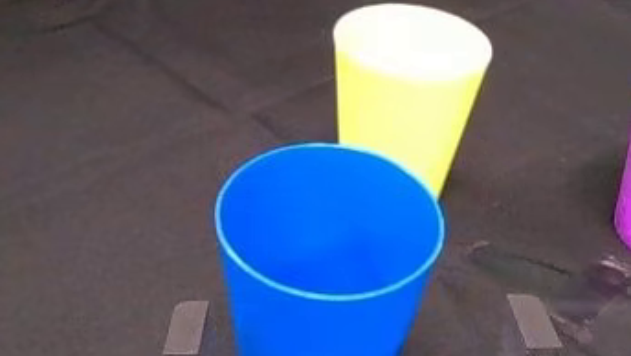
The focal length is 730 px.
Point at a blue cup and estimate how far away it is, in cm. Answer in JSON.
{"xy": [327, 228], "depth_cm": 24.1}
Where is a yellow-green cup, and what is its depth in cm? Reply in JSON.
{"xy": [411, 39], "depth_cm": 32.0}
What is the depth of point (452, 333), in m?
0.270
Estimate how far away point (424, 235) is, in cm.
20.9
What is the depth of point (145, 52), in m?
0.431
